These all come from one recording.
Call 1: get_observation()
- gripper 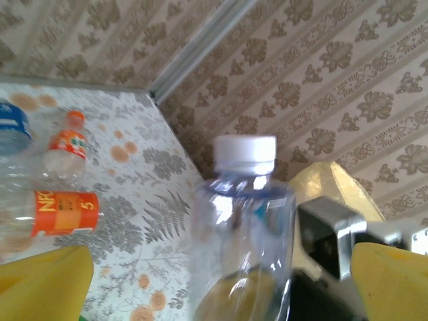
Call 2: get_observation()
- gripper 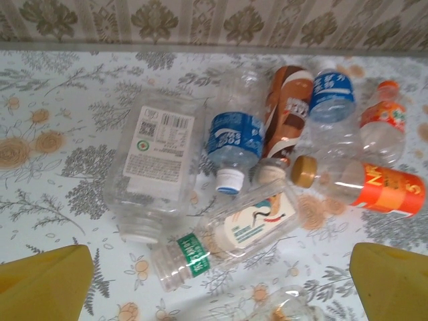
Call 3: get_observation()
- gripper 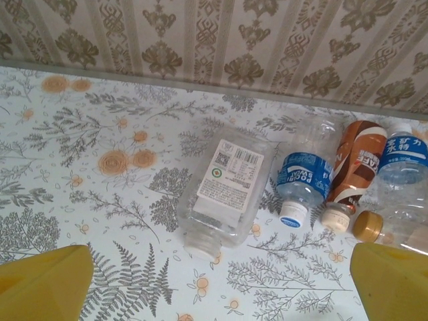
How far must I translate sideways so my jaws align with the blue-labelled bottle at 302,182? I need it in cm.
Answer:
Right 10 cm.
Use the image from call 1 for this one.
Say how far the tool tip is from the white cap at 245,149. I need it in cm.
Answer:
~7 cm.
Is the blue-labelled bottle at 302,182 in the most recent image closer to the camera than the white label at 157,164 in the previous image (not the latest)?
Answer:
No.
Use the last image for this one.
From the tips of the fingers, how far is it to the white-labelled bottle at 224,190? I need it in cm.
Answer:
~21 cm.
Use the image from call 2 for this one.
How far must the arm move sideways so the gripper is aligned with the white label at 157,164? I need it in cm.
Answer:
Left 6 cm.
